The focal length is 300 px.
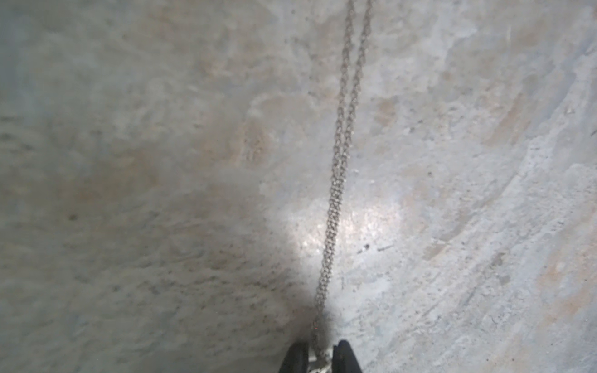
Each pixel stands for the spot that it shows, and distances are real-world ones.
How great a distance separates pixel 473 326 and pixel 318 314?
7.8 centimetres

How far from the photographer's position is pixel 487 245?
10.9 cm

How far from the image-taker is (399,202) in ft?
0.290

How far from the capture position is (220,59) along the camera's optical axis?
0.200 ft

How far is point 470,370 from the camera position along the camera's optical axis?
138 millimetres

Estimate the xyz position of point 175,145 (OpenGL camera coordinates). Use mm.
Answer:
(-25, 8, -65)

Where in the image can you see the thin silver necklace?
[343, 129]

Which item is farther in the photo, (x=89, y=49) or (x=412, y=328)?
(x=412, y=328)

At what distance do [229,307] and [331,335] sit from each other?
1.44 inches

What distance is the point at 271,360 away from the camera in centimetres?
9.5

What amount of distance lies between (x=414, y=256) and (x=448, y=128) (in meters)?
0.040

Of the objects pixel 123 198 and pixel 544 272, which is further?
pixel 544 272

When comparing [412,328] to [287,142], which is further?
[412,328]

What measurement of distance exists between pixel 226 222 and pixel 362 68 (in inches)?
1.85

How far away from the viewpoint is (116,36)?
0.055 meters

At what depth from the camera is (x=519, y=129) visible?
3.67 inches

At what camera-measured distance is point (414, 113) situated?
0.259ft

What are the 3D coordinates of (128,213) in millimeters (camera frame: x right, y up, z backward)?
(-35, -5, -67)
